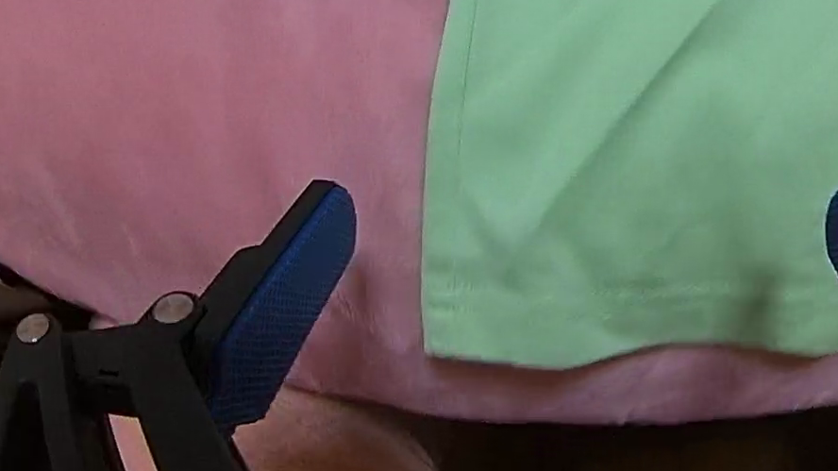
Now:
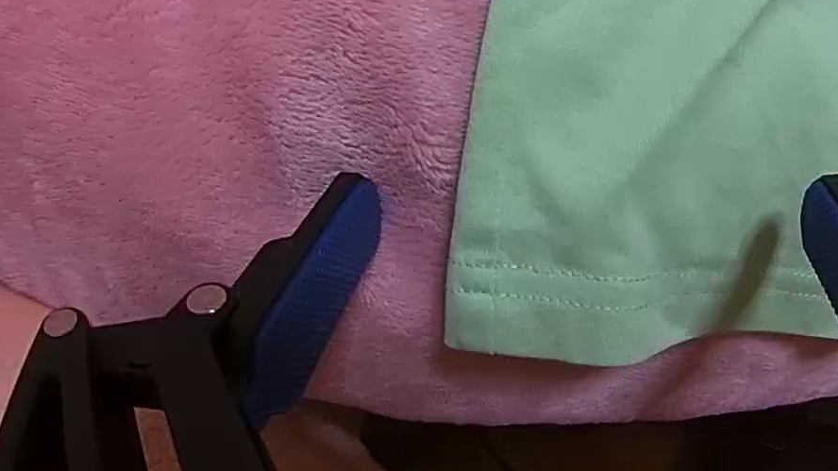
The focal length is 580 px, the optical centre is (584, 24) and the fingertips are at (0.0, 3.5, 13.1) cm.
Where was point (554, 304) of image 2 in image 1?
[502, 316]
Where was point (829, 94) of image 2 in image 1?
[751, 126]
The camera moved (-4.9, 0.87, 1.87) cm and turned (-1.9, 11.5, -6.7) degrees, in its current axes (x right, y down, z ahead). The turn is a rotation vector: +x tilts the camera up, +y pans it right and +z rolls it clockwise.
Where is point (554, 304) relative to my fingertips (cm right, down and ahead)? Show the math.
Match in image 1: (502, 316)
Lens distortion: large, but it has little effect on this depth
Corrected for the turn = (502, 316) rotated by (1.9, -11.5, 6.7) degrees = (346, 289)
Disparity in x = 346 − 554 = -208 px
Pixels from centre = 346 − 584 = -238 px
Depth = (focal length × move right − pixels from centre × move ahead) ÷ disparity = (580 × (-4.9) − (-238) × 1.87) ÷ (-208) = (-2842 − (-445.06)) ÷ (-208) = -2396.94 ÷ (-208) = 11.5 cm
Right of the camera ≈ -0.7 cm
Down from the camera ≈ 6.0 cm
Offset = (right, down, depth) − fingertips = (-0.7, 6.0, 11.5) − (0.0, 3.5, 13.1) = (-0.7, 2.5, -1.6) cm
Is that point where the fingertips would close? no
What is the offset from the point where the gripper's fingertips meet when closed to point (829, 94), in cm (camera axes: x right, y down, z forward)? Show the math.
Match in image 1: (751, 126)
Lens distortion: large, but it has little effect on this depth
Corrected for the turn = (751, 126) rotated by (1.9, -11.5, 6.7) degrees = (619, 115)
Disparity in x = 619 − 829 = -210 px
Pixels from centre = 619 − 584 = 35 px
Depth = (focal length × move right − pixels from centre × move ahead) ÷ disparity = (580 × (-4.9) − 35 × 1.87) ÷ (-210) = (-2842 − 65.45) ÷ (-210) = -2907.45 ÷ (-210) = 13.8 cm
Right of the camera ≈ 6.3 cm
Down from the camera ≈ 1.8 cm
Offset = (right, down, depth) − fingertips = (6.3, 1.8, 13.8) − (0.0, 3.5, 13.1) = (6.3, -1.7, 0.7) cm
Is that point where the fingertips would close? no
